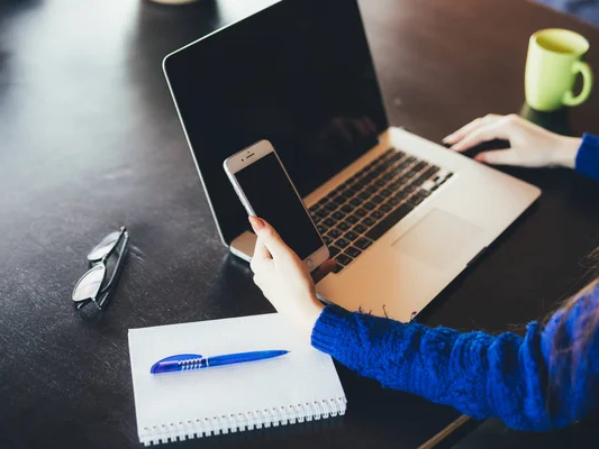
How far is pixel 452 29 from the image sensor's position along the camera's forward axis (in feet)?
5.24

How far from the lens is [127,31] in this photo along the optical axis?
1.53 meters

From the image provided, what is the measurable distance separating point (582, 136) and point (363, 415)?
684mm

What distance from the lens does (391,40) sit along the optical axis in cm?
155

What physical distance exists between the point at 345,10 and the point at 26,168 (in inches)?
21.6

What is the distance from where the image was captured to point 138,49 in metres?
1.48

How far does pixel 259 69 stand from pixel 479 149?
1.39 feet

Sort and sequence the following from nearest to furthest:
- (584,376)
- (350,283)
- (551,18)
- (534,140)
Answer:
(584,376), (350,283), (534,140), (551,18)

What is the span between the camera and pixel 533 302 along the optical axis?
1.00 m

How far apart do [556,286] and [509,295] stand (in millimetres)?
71

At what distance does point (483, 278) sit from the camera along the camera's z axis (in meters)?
1.04

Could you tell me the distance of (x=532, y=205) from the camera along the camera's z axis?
46.0 inches

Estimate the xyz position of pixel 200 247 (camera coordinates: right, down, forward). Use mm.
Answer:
(-137, 32, 1062)

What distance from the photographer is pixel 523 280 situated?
1.03m

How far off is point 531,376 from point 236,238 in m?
0.43

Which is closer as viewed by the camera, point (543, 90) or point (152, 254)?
point (152, 254)

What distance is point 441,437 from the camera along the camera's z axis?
841mm

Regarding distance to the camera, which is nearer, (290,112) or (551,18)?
(290,112)

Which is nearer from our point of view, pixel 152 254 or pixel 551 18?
pixel 152 254

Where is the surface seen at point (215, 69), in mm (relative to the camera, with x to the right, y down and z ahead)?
(-111, -206, 1014)

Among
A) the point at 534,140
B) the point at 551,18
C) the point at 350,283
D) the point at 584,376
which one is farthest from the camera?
the point at 551,18

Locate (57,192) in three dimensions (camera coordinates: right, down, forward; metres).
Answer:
(-0.36, -0.05, 1.14)

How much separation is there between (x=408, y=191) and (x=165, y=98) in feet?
1.54
